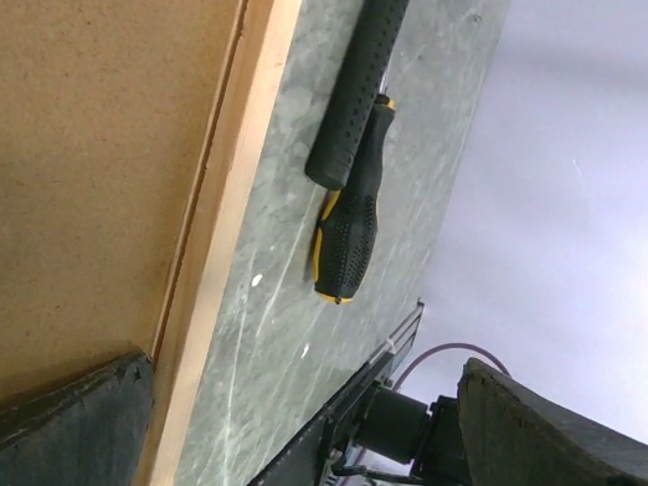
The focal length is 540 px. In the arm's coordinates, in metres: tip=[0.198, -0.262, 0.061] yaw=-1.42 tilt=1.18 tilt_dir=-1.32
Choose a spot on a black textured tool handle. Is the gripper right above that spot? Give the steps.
Black textured tool handle: at (328, 167)
Where the gripper would land: (184, 323)
Gap right in the image ≈ 0.104 m
Gap up in the image ≈ -0.006 m, ignoring height (the point only appears above the landing spot because of the viewpoint)
Image right, in the arm's axes = (cos(yaw), sin(yaw)) = (cos(-1.42), sin(-1.42)) = (0.150, -0.989)
Image up, in the arm's axes = (-sin(yaw), cos(yaw)) = (0.989, 0.150)
Move = gap right × image right + gap up × image up = 0.104 × (0.150, -0.989) + (-0.006) × (0.989, 0.150) = (0.010, -0.104) m
New position = tip + move = (0.198, -0.262) + (0.010, -0.104) = (0.208, -0.366) m
Length of the move = √(0.010² + (-0.104)²) = 0.104 m
Lined up (within 0.02 m)? 0.104 ≥ 0.02, so no
